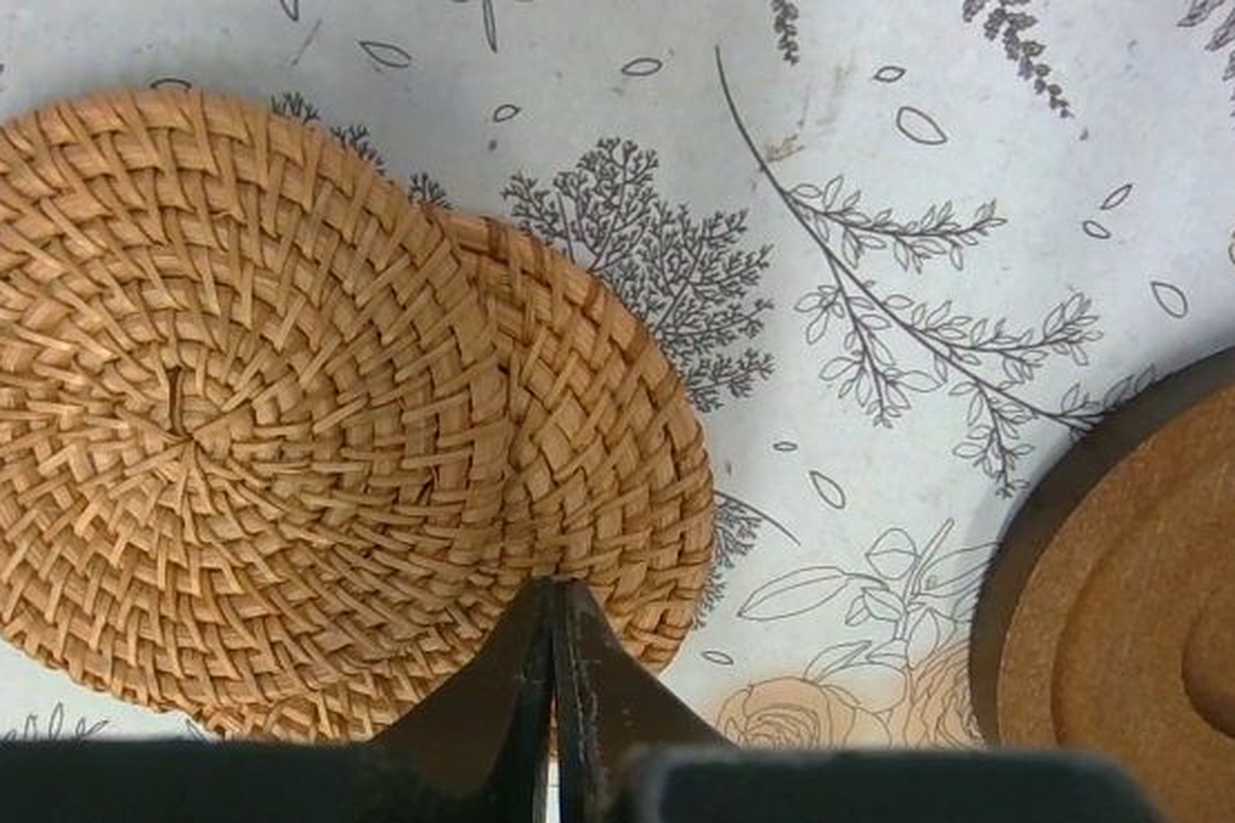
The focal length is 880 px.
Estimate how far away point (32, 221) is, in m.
0.124
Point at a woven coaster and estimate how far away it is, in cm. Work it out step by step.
Location: (186, 427)
Endpoints: (117, 693), (252, 109)
Apparent size = √((252 - 117)² + (693 - 109)²) = 599 px
Real size ≈ 9.6 cm
Distance = focal length · real size / apparent size = 880 · 9.6 / 599 = 14.1 cm
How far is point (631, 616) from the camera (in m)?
0.151
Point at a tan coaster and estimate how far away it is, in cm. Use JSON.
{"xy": [607, 505], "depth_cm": 14.4}
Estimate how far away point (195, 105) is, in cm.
12.0
